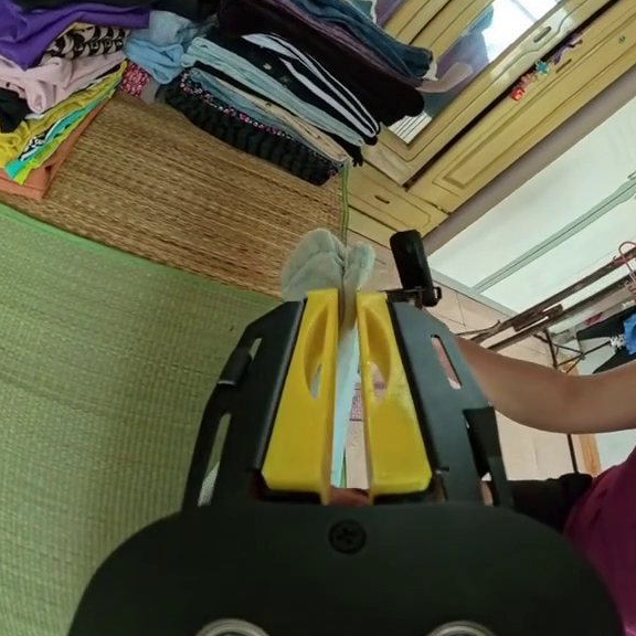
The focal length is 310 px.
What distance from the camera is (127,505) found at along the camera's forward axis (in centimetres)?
42.9

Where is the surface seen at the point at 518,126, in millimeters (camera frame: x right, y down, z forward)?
(1162, -1128, 1370)

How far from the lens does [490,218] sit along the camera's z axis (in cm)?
195.1

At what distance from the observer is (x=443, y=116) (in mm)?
1380

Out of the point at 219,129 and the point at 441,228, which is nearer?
the point at 219,129

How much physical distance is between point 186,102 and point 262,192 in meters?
0.378

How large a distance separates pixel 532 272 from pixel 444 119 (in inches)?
77.79

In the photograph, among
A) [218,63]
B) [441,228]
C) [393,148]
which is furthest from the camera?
[441,228]

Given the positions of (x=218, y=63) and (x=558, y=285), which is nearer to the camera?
(x=218, y=63)

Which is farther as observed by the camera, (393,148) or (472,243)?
(472,243)

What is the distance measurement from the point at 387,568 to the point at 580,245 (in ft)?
10.778

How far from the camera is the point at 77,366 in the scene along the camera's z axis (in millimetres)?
475

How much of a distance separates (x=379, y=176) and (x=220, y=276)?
4.730 feet

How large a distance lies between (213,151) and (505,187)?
185.0cm

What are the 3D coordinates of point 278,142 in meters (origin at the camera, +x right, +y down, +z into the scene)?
(-0.133, -0.548, 0.887)

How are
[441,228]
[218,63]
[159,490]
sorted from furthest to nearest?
[441,228]
[218,63]
[159,490]

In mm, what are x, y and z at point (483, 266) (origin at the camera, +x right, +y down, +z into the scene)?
(1483, -457, 2526)

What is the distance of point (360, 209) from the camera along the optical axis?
2014 mm

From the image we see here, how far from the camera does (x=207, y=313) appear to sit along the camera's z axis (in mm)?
647

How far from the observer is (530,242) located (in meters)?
2.195

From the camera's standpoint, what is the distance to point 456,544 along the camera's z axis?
0.045 meters

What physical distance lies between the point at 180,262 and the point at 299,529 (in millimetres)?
700

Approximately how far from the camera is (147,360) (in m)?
0.548
